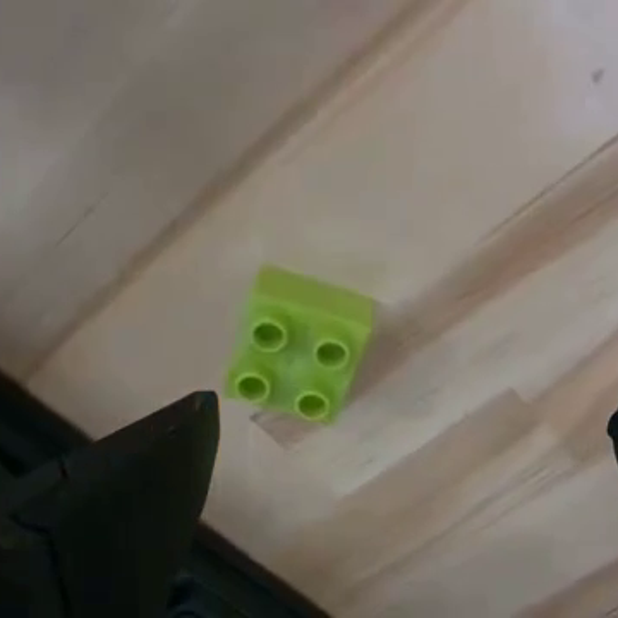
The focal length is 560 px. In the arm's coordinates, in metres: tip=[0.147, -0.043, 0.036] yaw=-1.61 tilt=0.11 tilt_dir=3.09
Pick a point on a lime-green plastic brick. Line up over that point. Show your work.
Lime-green plastic brick: pixel (308, 327)
Going straight down, the gripper lands at: (400, 300)
Gap right in the image ~ -0.024 m
Gap up in the image ~ 0.002 m
Image right, in the arm's axes = (cos(yaw), sin(yaw)) = (cos(-1.61), sin(-1.61)) = (-0.039, -0.999)
Image up, in the arm's axes = (-sin(yaw), cos(yaw)) = (0.999, -0.039)
Move = gap right * image right + gap up * image up = -0.024 * (-0.039, -0.999) + 0.002 * (0.999, -0.039) = (0.003, 0.024) m
Target = tip + move = (0.147, -0.043) + (0.003, 0.024) = (0.150, -0.019) m
Length of the move = sqrt(0.003**2 + 0.024**2) = 0.024 m
Lined up before moving (within 0.02 m)? 0.024 >= 0.02, so no
